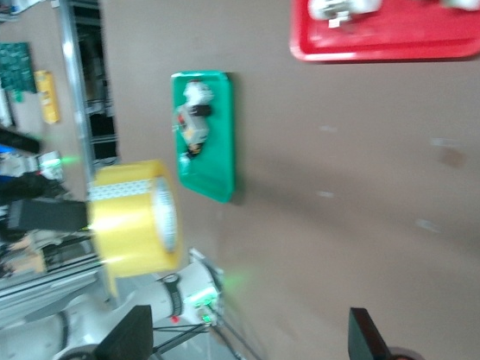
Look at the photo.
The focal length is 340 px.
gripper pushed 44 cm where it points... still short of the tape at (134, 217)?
No

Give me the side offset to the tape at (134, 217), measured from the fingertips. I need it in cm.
Left 13.2 cm

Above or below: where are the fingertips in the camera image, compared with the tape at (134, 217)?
Below

